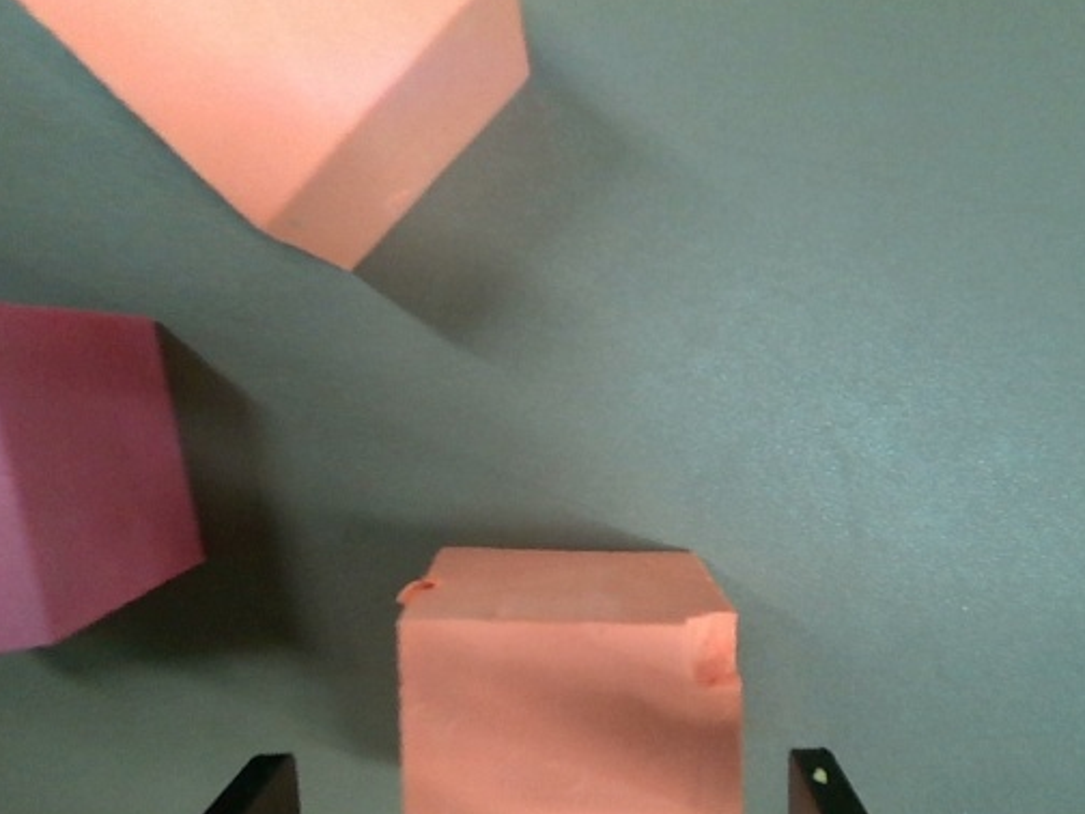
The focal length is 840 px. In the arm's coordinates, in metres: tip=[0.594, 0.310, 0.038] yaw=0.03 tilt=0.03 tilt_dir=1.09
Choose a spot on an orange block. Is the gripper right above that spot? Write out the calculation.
Orange block: pixel (569, 741)
Where the gripper would land: (544, 761)
Offset right in the image ≈ 0.005 m
Offset up in the image ≈ 0.010 m
Image right, in the arm's axes = (cos(yaw), sin(yaw)) = (cos(0.03), sin(0.03)) = (1.000, 0.030)
Image up, in the arm's axes = (-sin(yaw), cos(yaw)) = (-0.030, 1.000)
Move = offset right * image right + offset up * image up = 0.005 * (1.000, 0.030) + 0.010 * (-0.030, 1.000) = (0.005, 0.010) m
New position = tip + move = (0.594, 0.310) + (0.005, 0.010) = (0.599, 0.320) m
Length of the move = sqrt(0.005^2 + 0.010^2) = 0.011 m
Lined up (within 0.02 m)? 0.011 < 0.02, so yes
